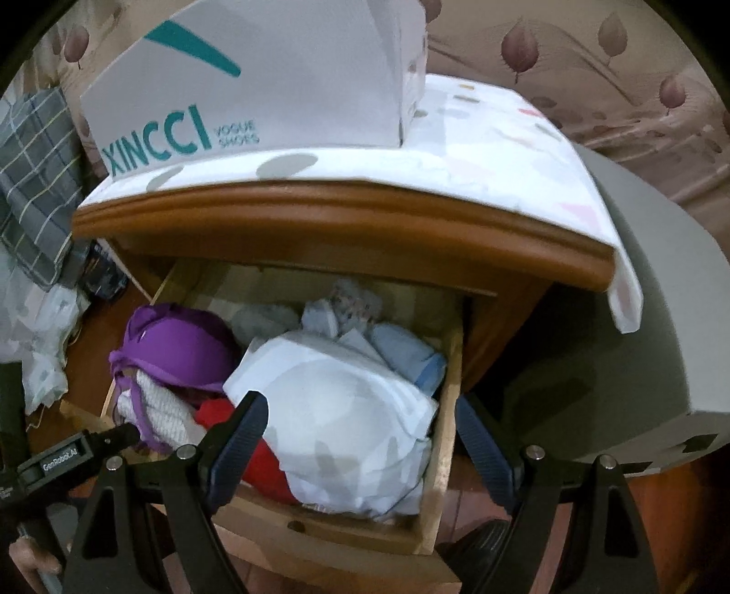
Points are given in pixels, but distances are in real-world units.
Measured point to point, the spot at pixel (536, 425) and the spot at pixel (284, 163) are 37.4 cm apart.
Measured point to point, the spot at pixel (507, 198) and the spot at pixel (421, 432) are 18.0 cm apart.
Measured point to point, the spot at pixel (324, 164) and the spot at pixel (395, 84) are 5.6 cm apart.
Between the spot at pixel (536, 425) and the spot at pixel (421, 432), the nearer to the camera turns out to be the spot at pixel (421, 432).
